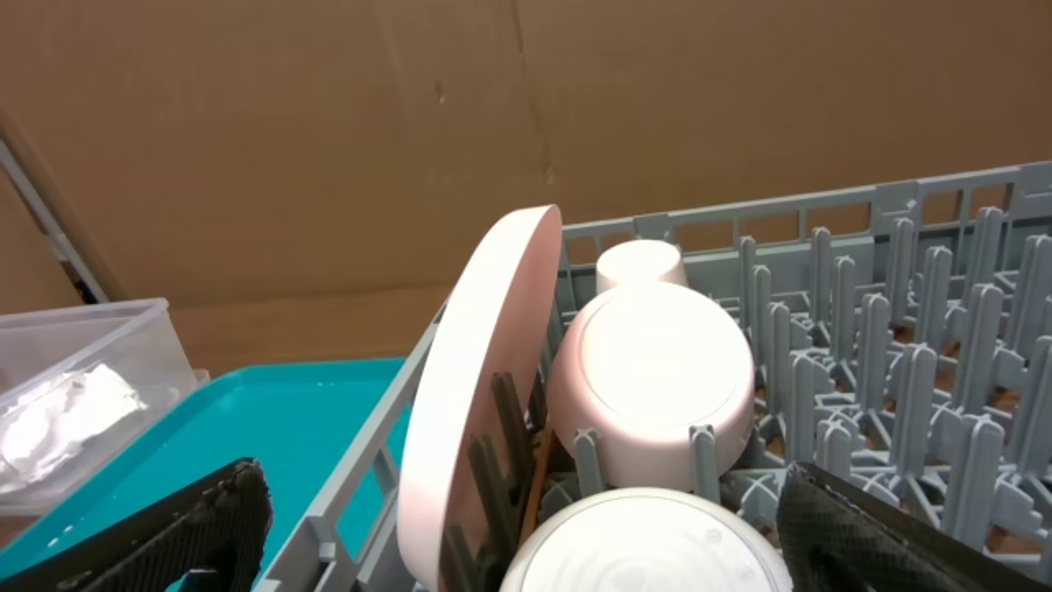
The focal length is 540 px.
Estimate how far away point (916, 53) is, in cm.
47.0
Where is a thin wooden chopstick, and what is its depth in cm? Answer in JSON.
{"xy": [539, 477], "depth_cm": 31.8}
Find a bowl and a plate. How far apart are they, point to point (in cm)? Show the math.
Bowl: pixel (648, 551), depth ~ 18.7 cm
Plate: pixel (469, 395), depth ~ 17.9 cm
Gap in the image plane ~ 8.4 cm
Depth gap = 18.7 - 17.9 = 0.8 cm
Straight-line distance = sqrt(gap in the image plane**2 + depth gap**2) = sqrt(8.4**2 + 0.8**2) = 8.4 cm
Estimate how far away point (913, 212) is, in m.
0.414
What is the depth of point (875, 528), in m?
0.070
